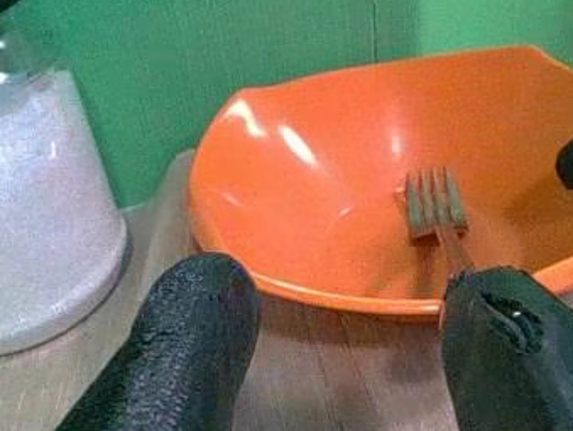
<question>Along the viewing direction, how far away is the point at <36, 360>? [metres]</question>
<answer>0.289 m</answer>
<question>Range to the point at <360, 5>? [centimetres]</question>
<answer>36.4 cm</answer>
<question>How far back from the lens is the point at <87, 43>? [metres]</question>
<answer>0.348 m</answer>
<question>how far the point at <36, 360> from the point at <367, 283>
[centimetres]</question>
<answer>14.4 cm</answer>
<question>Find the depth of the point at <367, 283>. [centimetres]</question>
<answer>29.5 cm</answer>
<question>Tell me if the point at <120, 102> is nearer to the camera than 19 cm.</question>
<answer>No</answer>
